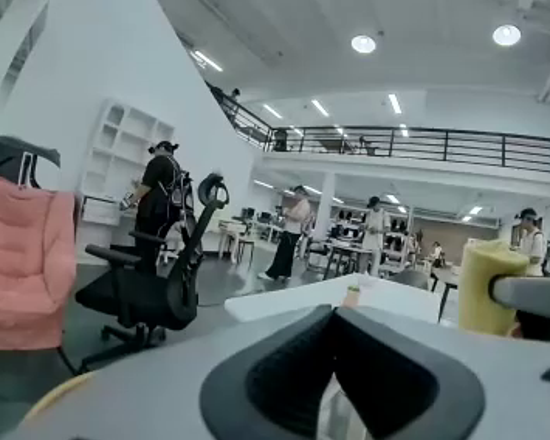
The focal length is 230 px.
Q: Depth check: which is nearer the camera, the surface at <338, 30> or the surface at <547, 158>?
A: surface at <547, 158>
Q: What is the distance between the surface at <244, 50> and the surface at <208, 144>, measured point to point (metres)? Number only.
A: 4.18
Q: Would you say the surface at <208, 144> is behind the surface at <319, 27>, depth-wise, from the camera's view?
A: nope
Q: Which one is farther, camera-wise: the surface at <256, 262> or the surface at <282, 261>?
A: surface at <256, 262>
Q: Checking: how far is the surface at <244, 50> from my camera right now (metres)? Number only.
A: 5.84
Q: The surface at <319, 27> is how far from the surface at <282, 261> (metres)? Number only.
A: 5.47
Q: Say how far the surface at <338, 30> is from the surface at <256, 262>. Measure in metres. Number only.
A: 5.74
